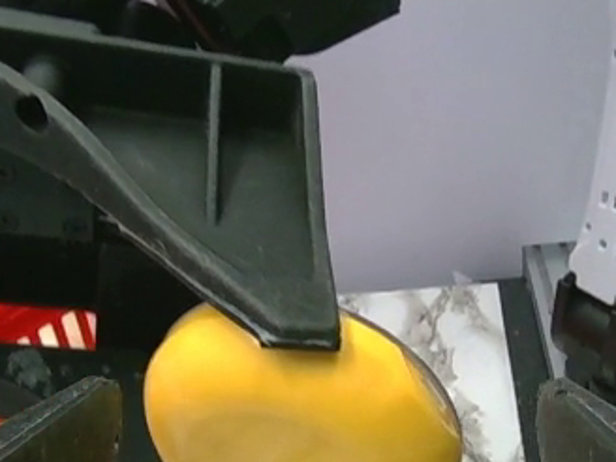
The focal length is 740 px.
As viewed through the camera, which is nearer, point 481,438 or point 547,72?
point 481,438

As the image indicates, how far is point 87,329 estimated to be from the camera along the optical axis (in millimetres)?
466

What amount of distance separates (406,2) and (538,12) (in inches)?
4.86

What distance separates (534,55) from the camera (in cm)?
71.7

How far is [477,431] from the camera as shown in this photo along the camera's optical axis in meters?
0.59

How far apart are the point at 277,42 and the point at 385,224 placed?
56.0cm

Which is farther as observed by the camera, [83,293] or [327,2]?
[327,2]

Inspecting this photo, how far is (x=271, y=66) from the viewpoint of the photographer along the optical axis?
0.614 feet

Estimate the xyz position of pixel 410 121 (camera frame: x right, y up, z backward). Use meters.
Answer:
(0.105, 0.111, -0.762)

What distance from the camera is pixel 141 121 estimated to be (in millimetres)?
184

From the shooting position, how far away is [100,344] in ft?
0.77

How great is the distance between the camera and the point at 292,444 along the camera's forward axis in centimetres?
14.8

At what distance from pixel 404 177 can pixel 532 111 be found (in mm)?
146

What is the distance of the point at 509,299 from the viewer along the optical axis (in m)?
0.75

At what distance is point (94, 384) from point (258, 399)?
0.105 feet

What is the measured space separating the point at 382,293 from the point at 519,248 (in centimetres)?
16.4

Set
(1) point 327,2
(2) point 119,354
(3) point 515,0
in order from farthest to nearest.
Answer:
1. (3) point 515,0
2. (1) point 327,2
3. (2) point 119,354

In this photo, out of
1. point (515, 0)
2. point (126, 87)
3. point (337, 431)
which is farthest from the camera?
point (515, 0)

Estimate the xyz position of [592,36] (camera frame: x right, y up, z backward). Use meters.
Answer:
(0.271, 0.184, -0.702)

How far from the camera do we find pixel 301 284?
144 mm

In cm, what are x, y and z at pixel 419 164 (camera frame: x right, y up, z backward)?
(11.9, 6.9, -78.3)

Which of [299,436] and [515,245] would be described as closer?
[299,436]

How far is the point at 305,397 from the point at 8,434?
5.3 cm
